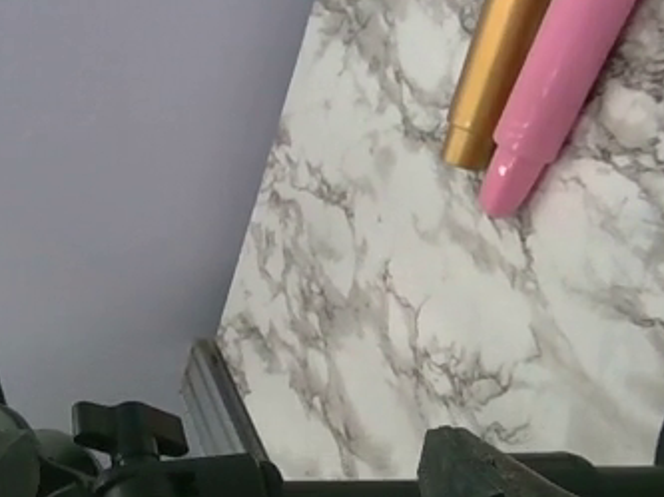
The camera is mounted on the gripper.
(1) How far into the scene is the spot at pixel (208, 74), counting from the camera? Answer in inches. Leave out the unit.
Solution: 28.5
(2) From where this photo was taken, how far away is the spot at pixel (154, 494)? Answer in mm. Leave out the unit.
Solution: 154
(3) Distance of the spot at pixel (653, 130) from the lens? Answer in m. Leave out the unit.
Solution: 0.353
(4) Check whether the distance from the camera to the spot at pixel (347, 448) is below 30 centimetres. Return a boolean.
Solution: False
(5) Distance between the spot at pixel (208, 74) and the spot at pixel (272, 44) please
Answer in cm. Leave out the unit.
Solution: 6.4
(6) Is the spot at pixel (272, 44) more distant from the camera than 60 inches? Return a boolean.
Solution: False
